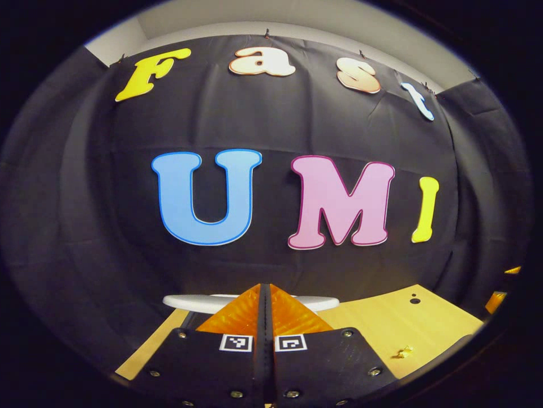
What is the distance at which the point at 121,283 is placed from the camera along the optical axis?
1.637ft

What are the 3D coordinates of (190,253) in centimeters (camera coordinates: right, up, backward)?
(-26.1, -17.9, -52.5)

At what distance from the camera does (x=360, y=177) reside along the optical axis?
1.683ft

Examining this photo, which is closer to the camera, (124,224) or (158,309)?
(124,224)

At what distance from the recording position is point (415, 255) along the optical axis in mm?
550

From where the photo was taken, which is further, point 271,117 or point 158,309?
point 158,309

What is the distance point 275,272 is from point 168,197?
432 mm

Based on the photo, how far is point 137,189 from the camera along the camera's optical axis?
481 mm

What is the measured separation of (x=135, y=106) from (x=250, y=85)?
17.91 inches

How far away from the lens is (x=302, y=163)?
0.506 meters

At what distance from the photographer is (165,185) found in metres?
0.478

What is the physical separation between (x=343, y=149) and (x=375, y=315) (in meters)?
0.681

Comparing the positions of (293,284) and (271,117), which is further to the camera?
(293,284)

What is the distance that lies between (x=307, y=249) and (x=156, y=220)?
495mm

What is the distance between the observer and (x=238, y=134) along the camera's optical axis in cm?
49.1

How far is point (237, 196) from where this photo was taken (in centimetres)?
50.4

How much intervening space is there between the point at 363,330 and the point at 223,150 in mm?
800

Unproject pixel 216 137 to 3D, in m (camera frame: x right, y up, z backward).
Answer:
(-0.160, 0.224, -0.484)

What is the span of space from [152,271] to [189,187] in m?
0.403

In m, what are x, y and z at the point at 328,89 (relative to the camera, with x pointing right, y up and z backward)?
(0.204, 0.451, -0.489)

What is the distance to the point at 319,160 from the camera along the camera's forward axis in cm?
50.5
